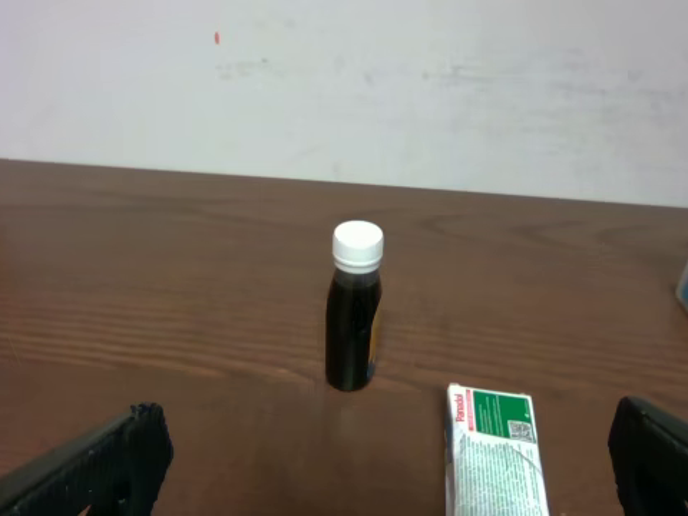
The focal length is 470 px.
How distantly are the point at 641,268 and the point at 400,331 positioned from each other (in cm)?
28.1

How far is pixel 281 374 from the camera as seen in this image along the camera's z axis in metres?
0.332

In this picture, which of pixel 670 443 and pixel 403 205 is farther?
pixel 403 205

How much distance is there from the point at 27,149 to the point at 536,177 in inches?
26.84

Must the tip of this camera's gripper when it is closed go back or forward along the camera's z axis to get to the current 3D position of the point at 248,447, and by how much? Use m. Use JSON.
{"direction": "forward", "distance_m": 0.186}

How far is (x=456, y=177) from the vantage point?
603 millimetres

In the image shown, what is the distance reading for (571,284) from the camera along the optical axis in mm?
432

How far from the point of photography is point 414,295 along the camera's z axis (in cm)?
41.3

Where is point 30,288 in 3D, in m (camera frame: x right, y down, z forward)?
(-0.267, 0.026, 0.416)

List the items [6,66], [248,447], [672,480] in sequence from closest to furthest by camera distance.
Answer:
[672,480] → [248,447] → [6,66]

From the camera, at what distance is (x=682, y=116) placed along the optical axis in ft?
1.731

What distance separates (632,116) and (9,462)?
26.09 inches

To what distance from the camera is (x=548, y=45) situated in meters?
0.507

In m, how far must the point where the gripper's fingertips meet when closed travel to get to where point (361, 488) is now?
0.189

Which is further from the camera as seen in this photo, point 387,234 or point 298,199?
point 298,199

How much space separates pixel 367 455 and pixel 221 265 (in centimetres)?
24.3

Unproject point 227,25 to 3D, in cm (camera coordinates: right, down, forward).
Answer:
(-13.2, -26.6, 54.0)

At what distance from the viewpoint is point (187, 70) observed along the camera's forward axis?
574 millimetres

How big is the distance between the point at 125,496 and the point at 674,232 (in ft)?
2.044

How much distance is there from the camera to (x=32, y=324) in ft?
1.238

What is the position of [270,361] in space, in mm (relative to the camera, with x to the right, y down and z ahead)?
(-53, 76, 343)

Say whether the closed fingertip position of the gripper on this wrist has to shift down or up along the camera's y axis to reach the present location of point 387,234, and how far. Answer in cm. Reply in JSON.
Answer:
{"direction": "up", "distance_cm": 6.0}

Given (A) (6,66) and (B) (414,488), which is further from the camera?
(A) (6,66)

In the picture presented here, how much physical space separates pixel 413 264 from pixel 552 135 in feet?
0.880

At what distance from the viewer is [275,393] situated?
0.317 meters

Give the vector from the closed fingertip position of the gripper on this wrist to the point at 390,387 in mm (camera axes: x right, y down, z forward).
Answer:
(26, 56, 227)

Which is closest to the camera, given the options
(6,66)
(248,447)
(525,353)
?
(248,447)
